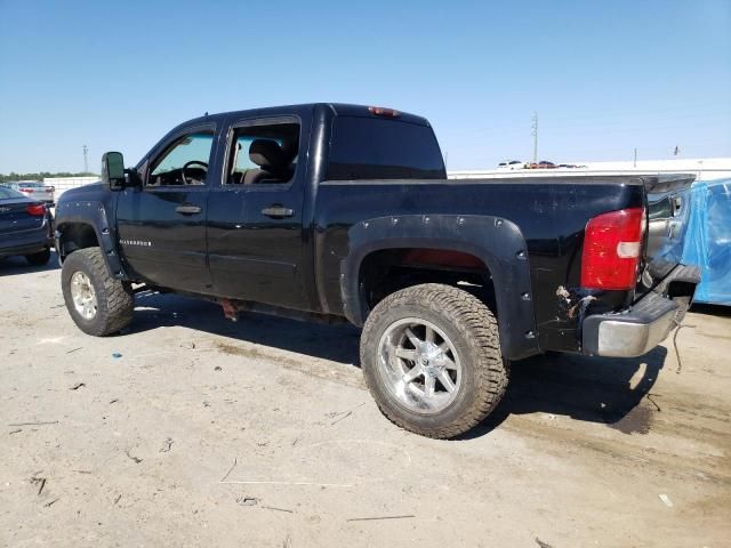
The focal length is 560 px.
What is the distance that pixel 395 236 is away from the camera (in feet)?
10.4

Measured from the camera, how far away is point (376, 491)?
108 inches

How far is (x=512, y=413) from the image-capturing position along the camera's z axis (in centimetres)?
365

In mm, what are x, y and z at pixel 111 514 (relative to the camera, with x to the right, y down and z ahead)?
(-1178, 1115, 2586)

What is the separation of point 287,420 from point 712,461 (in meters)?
2.43

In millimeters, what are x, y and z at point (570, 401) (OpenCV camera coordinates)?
(1408, 875, 3832)

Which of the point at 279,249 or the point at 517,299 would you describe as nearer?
the point at 517,299

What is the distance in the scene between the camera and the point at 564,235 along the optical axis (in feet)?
8.67

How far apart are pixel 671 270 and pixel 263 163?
2808 mm

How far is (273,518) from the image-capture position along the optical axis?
8.34ft

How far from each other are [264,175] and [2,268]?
8.49 meters

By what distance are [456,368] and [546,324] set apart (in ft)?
1.94

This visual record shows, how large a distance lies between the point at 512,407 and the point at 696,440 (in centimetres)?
107

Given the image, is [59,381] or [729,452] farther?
[59,381]

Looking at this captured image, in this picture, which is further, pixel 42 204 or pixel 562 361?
pixel 42 204

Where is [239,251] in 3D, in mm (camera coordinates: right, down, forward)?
(-920, -162, 4066)

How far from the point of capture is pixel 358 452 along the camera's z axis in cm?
313

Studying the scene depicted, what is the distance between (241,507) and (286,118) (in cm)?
260

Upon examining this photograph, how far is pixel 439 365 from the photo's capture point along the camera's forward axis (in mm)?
3246

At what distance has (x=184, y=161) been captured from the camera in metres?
4.99

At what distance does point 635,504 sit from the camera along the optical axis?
260 cm

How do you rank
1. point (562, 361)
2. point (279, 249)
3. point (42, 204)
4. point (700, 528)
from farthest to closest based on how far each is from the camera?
1. point (42, 204)
2. point (562, 361)
3. point (279, 249)
4. point (700, 528)

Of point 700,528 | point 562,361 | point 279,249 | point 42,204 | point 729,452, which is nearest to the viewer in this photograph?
point 700,528
